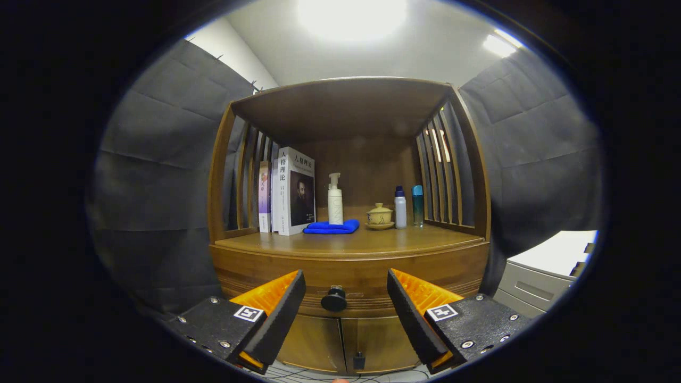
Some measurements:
Question: How far are the countertop at (372, 242) and the surface at (217, 251) from each other?
[A] 194 millimetres [B] 317 millimetres
Answer: [B]

Question: What distance separates the countertop at (372, 242) from the camera?
[A] 573 millimetres [B] 194 millimetres [C] 333 millimetres [D] 113 millimetres
Answer: [C]

Question: Which one is deeper in the image, the surface at (439, 234) or the surface at (217, 251)?
[A] the surface at (217, 251) [B] the surface at (439, 234)
Answer: [B]

Question: What's the depth of the surface at (289, 279) in this frame?
[A] 236 millimetres [B] 129 millimetres
Answer: [B]

Question: What distance is the surface at (393, 235) from the camera at?
[A] 875 millimetres [B] 1303 millimetres [C] 587 millimetres [D] 394 millimetres
Answer: [D]

Question: Quick one: how much further out is the surface at (314, 196) than the surface at (317, 319)?
[A] 202 millimetres [B] 341 millimetres [C] 576 millimetres
Answer: [B]

Question: How far back from the lens is the surface at (300, 231)?
[A] 284 millimetres [B] 480 millimetres [C] 814 millimetres [D] 1378 millimetres
Answer: [B]

